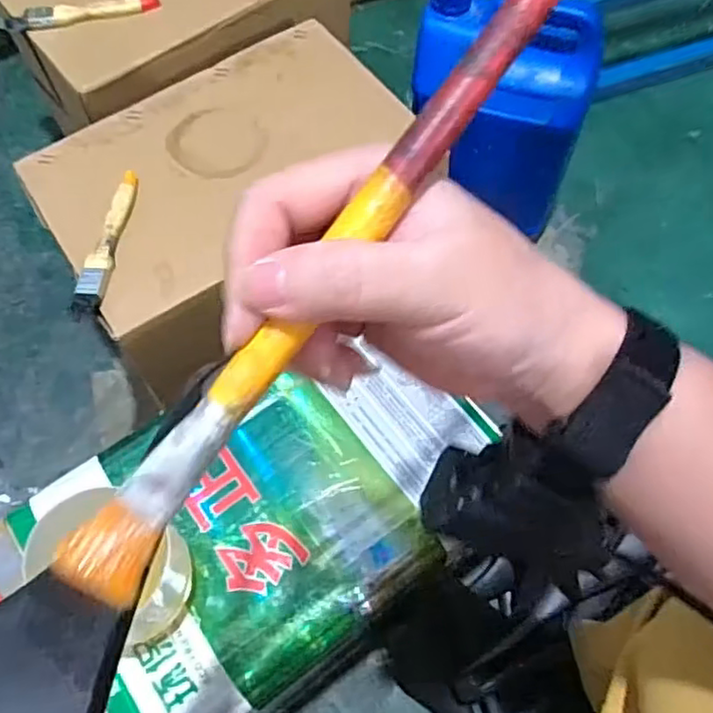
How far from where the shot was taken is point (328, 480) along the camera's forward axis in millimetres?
500

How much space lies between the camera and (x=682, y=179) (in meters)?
0.929

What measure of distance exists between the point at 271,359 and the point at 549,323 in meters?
0.085

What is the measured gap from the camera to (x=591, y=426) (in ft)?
0.703

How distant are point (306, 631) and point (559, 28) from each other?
23.01 inches

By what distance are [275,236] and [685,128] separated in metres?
0.932

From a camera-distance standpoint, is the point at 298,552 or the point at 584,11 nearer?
the point at 298,552

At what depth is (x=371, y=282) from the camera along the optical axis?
0.595 ft

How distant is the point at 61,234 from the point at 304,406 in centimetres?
28.6

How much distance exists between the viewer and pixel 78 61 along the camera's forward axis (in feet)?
2.298

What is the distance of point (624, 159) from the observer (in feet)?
3.181

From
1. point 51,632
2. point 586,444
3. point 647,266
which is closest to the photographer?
point 51,632

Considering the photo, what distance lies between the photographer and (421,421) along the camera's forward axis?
516 mm

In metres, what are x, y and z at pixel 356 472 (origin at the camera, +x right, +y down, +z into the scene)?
(0.000, 0.090, 0.503)

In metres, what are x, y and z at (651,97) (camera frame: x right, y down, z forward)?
(0.418, -0.367, 0.977)

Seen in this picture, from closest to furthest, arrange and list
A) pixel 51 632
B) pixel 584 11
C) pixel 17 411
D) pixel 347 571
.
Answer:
pixel 51 632
pixel 347 571
pixel 584 11
pixel 17 411

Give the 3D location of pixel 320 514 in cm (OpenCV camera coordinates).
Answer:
(-2.7, 11.8, 48.6)

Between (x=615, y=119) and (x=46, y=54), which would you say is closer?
(x=46, y=54)

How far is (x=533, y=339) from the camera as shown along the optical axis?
0.669 feet

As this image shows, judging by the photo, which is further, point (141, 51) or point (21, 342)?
point (21, 342)

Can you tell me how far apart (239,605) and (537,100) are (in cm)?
55.2

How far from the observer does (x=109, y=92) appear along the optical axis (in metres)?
0.702

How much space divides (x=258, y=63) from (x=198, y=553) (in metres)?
0.492
